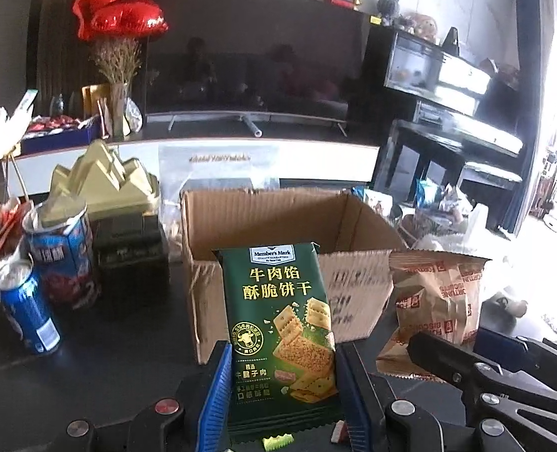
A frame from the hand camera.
range the green cracker packet located at <281, 342> to the spot at pixel <304, 380> - 1.8 cm
the spot at pixel <54, 90> compared to the green cracker packet located at <281, 342>, nearer - the green cracker packet located at <281, 342>
nearest to cam (the spot at pixel <115, 202>|the spot at pixel <339, 37>) - the spot at pixel <115, 202>
